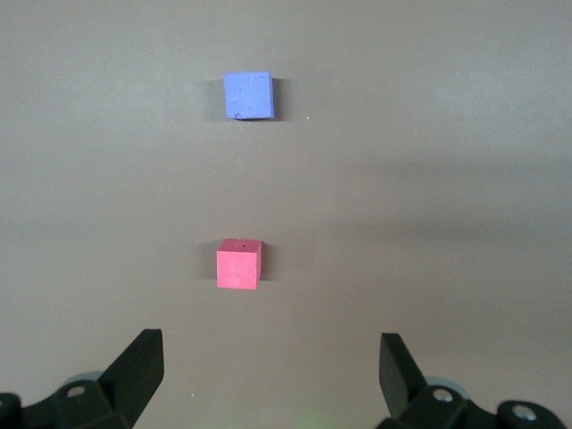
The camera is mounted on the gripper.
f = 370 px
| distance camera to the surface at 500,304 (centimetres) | 60.9 |
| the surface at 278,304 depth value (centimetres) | 62.8 |
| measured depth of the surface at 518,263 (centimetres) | 59.1 |
